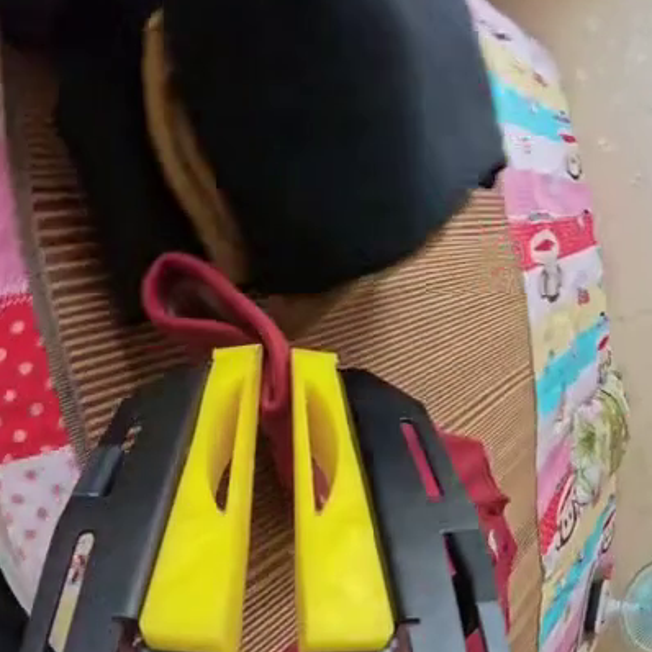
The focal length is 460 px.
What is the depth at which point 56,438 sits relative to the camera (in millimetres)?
262

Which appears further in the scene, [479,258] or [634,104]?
[634,104]

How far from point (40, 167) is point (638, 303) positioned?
164.3 cm

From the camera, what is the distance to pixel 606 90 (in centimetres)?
128.2

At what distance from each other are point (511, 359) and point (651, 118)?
1.08 metres

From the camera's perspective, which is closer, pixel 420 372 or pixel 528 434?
pixel 420 372

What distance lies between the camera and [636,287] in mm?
1353

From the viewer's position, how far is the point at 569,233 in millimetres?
1179

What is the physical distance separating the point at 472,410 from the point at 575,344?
625 mm

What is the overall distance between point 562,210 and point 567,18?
0.79 m

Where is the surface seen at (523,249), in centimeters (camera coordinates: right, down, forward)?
(41.1, -16.1, 91.8)

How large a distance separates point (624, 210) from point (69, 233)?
1601 mm

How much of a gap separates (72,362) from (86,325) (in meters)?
0.03

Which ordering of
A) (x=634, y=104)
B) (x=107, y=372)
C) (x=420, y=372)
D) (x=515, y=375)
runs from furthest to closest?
(x=634, y=104)
(x=515, y=375)
(x=420, y=372)
(x=107, y=372)

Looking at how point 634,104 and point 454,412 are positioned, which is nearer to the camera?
point 454,412

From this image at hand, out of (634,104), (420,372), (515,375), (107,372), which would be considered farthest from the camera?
(634,104)

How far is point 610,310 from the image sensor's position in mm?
1426

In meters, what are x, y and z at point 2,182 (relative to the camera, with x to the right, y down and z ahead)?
(-0.212, -0.100, 0.253)

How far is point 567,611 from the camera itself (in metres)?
1.10

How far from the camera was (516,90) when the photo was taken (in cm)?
105.1

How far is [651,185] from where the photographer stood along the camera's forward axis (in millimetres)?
1261

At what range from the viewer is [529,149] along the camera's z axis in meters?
1.04

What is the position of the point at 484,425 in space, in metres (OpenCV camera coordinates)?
(0.265, 0.160, 0.735)
